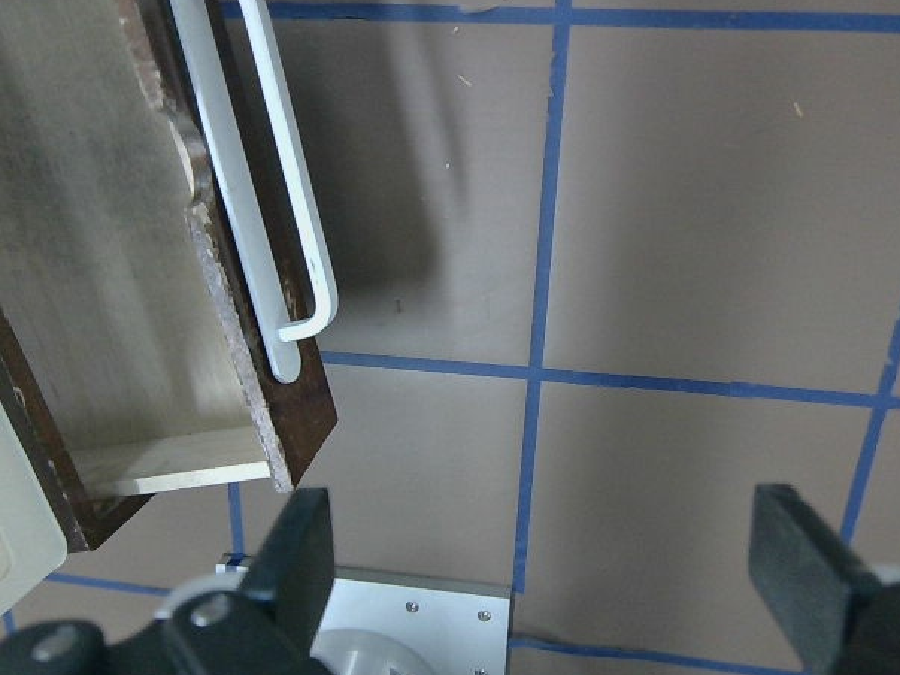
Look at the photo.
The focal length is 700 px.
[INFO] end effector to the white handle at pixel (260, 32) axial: 16.5 centimetres.
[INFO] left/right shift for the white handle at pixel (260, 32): 11.2 centimetres left.
